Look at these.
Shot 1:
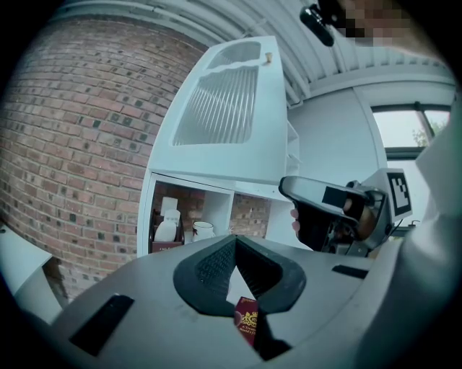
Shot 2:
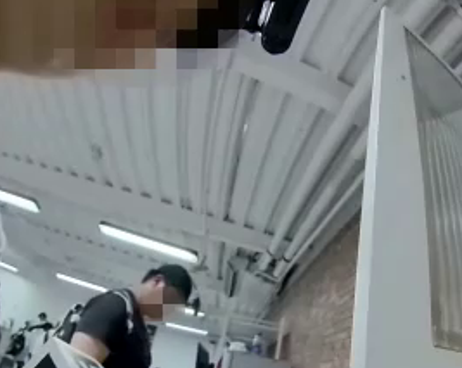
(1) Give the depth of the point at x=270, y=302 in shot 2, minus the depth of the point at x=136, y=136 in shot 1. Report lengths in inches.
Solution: 125.1in
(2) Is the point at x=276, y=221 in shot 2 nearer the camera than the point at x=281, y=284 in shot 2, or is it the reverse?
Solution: the point at x=276, y=221 in shot 2
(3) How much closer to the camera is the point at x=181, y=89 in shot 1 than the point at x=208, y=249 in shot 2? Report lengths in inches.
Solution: 134.8in
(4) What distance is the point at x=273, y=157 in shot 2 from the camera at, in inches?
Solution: about 86.8in
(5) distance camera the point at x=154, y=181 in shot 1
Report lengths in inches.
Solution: about 9.7in
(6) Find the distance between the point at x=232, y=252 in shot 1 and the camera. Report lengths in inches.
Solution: about 3.8in
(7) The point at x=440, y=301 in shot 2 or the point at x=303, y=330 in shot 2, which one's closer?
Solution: the point at x=440, y=301 in shot 2
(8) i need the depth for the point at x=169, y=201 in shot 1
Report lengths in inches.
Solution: about 14.7in
